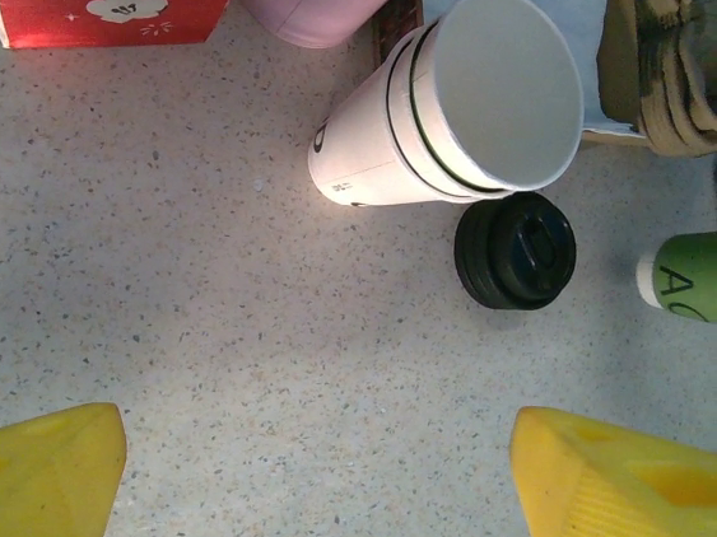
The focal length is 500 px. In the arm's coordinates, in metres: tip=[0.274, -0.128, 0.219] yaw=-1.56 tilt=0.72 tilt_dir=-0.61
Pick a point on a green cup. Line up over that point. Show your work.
Green cup: at (675, 275)
Spot straight below the gripper: (151, 342)
Offset right in the image ≈ 0.389 m
Offset up in the image ≈ 0.043 m
Image right, in the arm's axes = (cos(yaw), sin(yaw)) = (cos(-1.56), sin(-1.56)) = (0.011, -1.000)
Image up, in the arm's axes = (-sin(yaw), cos(yaw)) = (1.000, 0.011)
Move = offset right × image right + offset up × image up = 0.389 × (0.011, -1.000) + 0.043 × (1.000, 0.011) = (0.047, -0.389) m
Target = tip + move = (0.274, -0.128) + (0.047, -0.389) = (0.321, -0.517) m
Distance to move = √(0.047² + (-0.389)²) = 0.392 m
Already lined up (within 0.02 m)? 0.392 ≥ 0.02, so no
